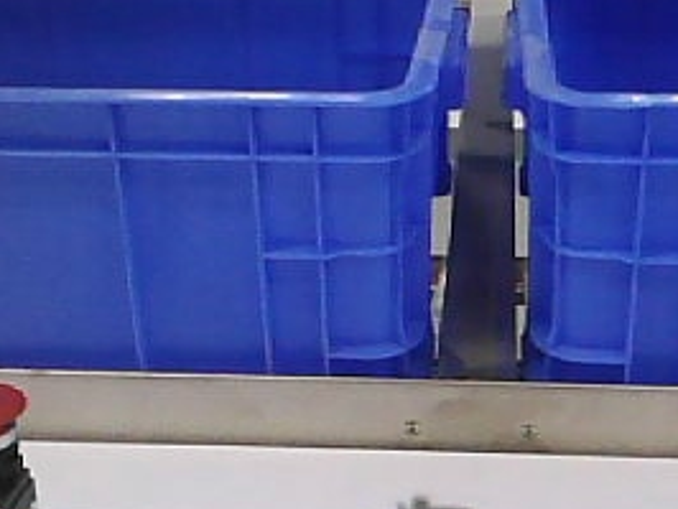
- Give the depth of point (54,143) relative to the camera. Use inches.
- approx. 22.7 inches
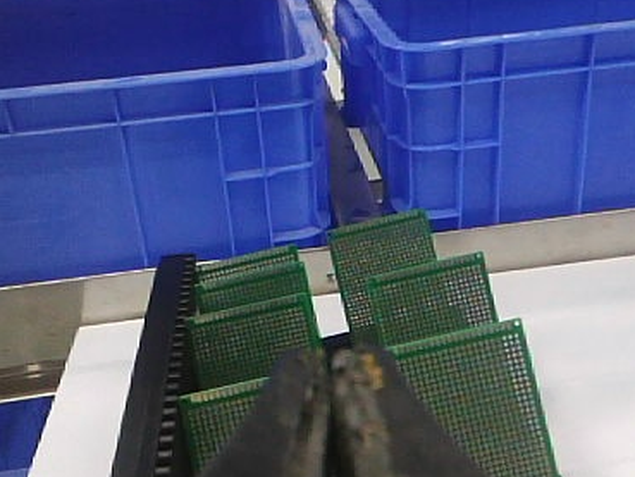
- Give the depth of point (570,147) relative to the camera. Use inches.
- approx. 24.3 inches
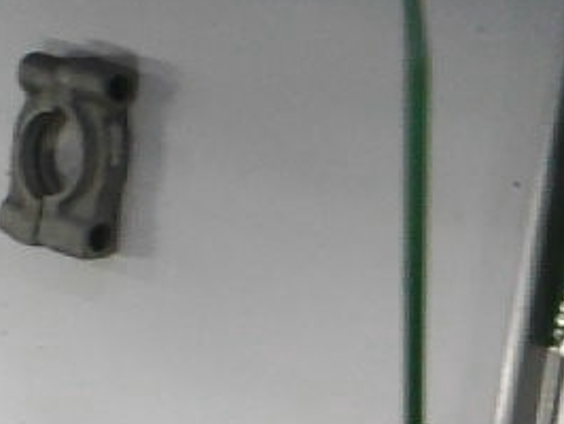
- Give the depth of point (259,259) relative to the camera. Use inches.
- approx. 10.2 inches
